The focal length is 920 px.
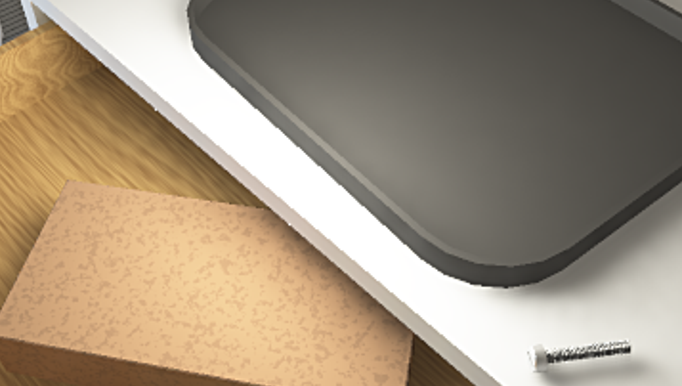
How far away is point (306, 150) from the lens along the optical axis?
46.7cm

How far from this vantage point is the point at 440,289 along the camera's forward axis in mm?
417

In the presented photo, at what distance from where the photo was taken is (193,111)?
1.616 feet

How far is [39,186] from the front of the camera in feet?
1.84

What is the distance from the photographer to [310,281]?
47.1 cm
